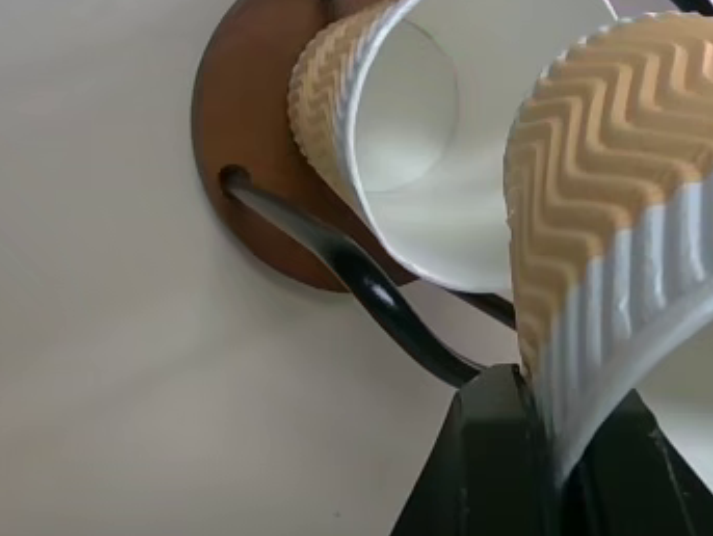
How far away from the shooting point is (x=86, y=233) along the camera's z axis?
10.07 inches

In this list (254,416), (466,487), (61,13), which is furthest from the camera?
(254,416)

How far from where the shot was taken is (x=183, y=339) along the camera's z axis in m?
0.275

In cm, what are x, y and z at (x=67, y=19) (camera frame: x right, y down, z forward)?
(-8.0, -6.9, 23.8)

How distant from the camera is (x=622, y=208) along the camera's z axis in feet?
0.246

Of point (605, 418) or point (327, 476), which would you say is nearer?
point (605, 418)

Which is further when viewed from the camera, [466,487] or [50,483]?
[50,483]

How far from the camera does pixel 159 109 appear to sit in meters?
0.255

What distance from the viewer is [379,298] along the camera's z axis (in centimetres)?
16.2

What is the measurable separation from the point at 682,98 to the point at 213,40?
7.58 inches

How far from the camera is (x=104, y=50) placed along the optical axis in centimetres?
24.3

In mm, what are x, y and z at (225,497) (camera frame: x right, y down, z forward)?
(-46, 81, 293)

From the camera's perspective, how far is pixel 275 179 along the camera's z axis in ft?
0.888

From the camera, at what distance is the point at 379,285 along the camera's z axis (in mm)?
163

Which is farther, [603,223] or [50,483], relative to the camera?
[50,483]

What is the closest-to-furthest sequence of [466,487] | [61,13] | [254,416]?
[466,487] < [61,13] < [254,416]

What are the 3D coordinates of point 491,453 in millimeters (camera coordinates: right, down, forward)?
(12, 16, 69)

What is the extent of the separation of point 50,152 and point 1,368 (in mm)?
67

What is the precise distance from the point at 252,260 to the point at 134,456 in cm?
7.5

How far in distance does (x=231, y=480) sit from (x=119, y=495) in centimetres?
3.7

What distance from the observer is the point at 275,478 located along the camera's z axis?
299mm

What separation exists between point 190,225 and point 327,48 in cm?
7.6

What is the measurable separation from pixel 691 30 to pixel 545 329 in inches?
2.20
